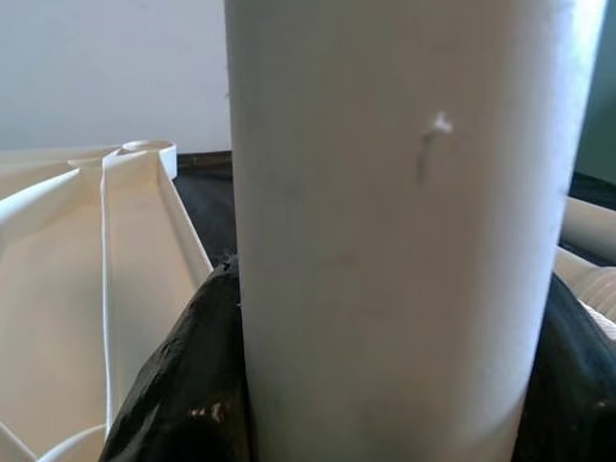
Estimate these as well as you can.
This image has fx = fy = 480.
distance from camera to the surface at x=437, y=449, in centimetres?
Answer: About 5.8 cm from the camera.
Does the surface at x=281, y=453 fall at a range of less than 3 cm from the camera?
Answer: no
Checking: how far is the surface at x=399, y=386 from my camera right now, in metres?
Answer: Depth: 0.055 m.
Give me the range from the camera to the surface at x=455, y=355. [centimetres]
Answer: Estimated at 5.4 cm.
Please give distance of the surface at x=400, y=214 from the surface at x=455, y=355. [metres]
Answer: I'd say 0.017 m.
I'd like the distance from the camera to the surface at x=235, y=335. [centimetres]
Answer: 6.5 cm, roughly.
